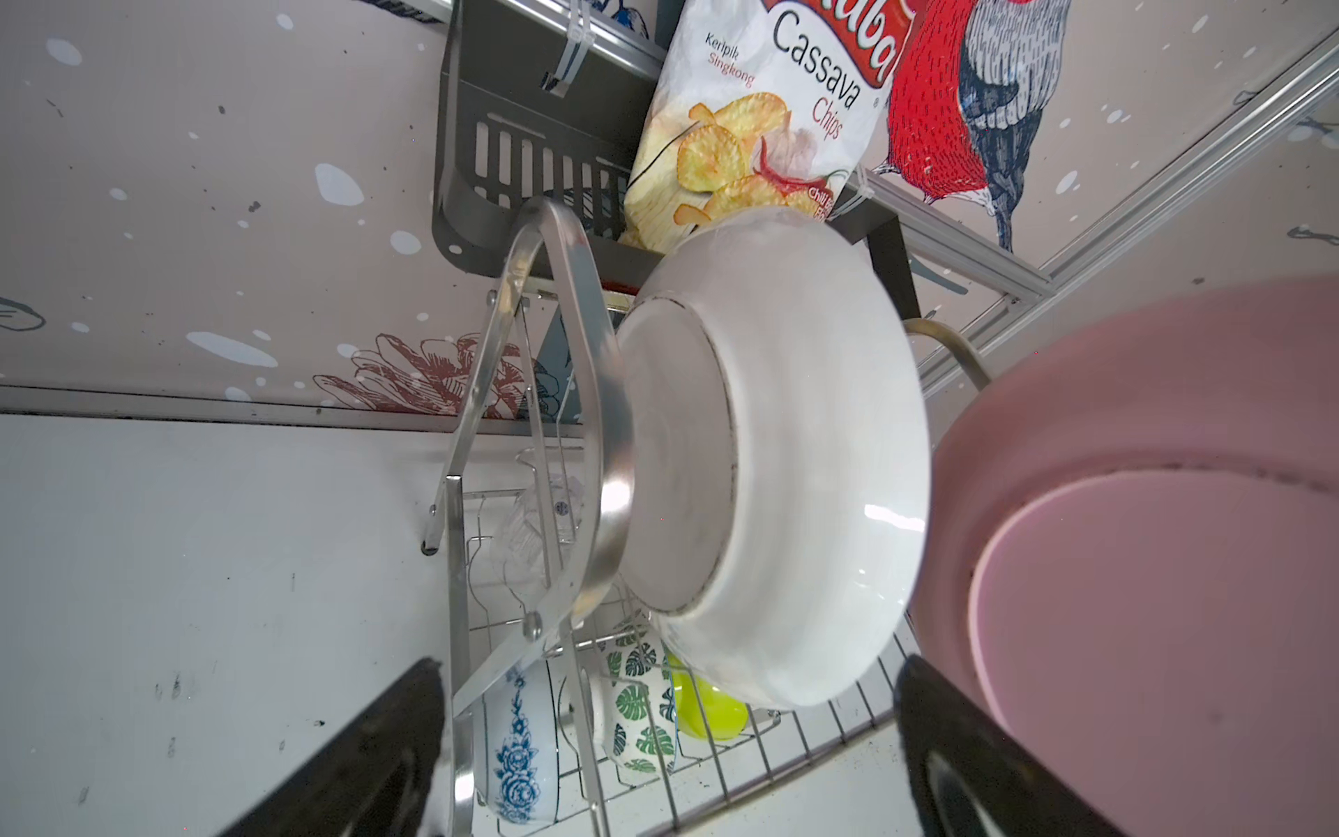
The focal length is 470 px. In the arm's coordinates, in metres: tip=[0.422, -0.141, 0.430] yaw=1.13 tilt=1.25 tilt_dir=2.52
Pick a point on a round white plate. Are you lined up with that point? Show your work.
Round white plate: pixel (774, 385)
Where the gripper would land, going straight down: (403, 825)
Error right in the picture ≈ 0.031 m
Error up in the picture ≈ 0.079 m
Picture right, in the arm's axes = (cos(yaw), sin(yaw)) = (cos(1.13), sin(1.13)) = (0.427, 0.904)
Picture up, in the arm's axes = (-sin(yaw), cos(yaw)) = (-0.904, 0.427)
Move = error right * picture right + error up * picture up = 0.031 * (0.427, 0.904) + 0.079 * (-0.904, 0.427) = (-0.058, 0.062) m
Goal = tip + move = (0.422, -0.141) + (-0.058, 0.062) = (0.364, -0.079) m
Length of the move = sqrt((-0.058)^2 + 0.062^2) = 0.085 m
Lined up (within 0.02 m)? 0.085 >= 0.02, so no
